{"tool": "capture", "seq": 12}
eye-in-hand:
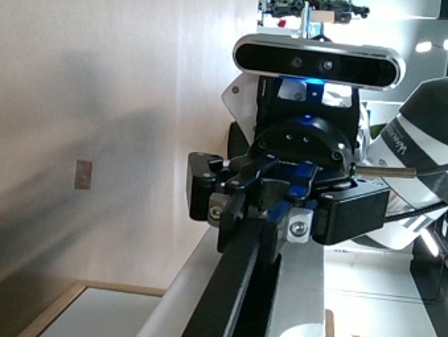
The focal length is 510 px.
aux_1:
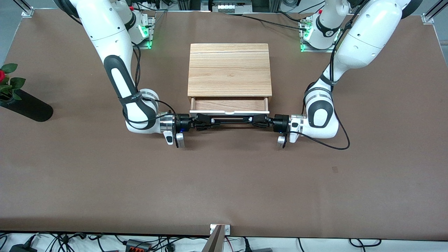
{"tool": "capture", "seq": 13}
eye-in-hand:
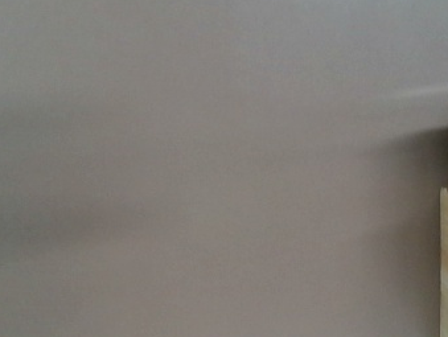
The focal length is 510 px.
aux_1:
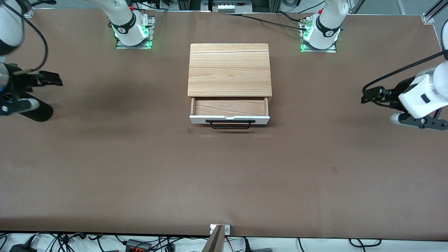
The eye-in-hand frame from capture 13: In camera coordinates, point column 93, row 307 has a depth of 57.5 cm.
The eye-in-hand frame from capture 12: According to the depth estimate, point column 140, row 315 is 36.6 cm from the camera.
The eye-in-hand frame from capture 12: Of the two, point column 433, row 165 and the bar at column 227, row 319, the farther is point column 433, row 165.
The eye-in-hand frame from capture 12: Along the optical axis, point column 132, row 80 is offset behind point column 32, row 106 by 17.7 cm.
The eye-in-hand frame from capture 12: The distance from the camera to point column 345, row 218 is 28.5 cm.
